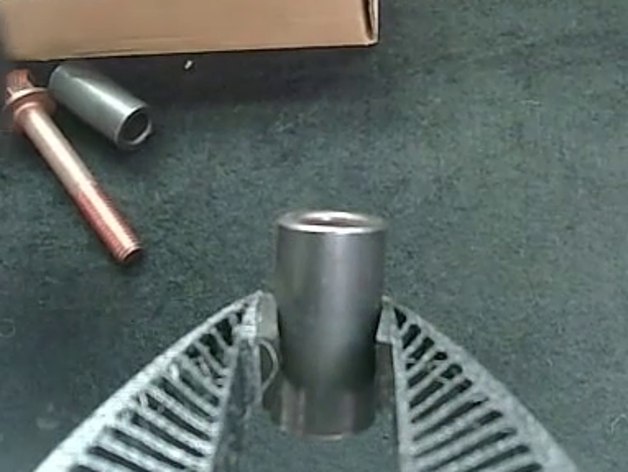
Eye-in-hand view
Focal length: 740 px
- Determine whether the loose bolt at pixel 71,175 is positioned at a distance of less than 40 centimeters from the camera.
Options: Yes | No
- Yes
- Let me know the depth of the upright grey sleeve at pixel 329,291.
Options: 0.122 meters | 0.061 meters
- 0.122 meters
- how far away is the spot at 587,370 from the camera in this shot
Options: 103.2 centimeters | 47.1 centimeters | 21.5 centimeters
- 21.5 centimeters
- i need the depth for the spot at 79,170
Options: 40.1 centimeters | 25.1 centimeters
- 25.1 centimeters
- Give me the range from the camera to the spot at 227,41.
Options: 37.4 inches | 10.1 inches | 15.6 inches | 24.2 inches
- 10.1 inches
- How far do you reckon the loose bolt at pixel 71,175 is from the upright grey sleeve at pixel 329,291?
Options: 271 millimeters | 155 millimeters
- 155 millimeters
